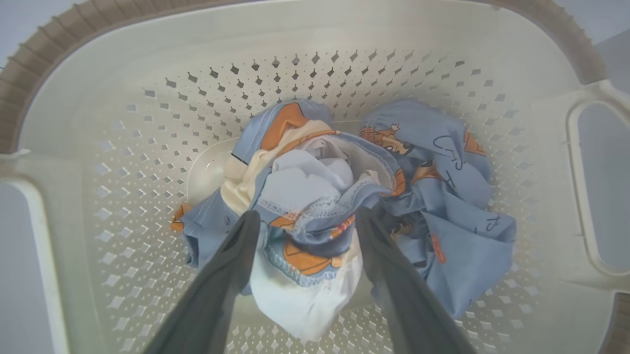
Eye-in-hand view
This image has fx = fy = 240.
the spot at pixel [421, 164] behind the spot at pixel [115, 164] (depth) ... 3.3 centimetres.
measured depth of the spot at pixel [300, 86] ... 16.4 centimetres.
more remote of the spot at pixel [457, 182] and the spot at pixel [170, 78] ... The spot at pixel [457, 182].
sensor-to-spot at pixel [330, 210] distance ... 12.8 centimetres.
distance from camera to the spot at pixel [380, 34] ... 13.3 centimetres.
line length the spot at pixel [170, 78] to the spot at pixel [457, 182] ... 17.4 centimetres.
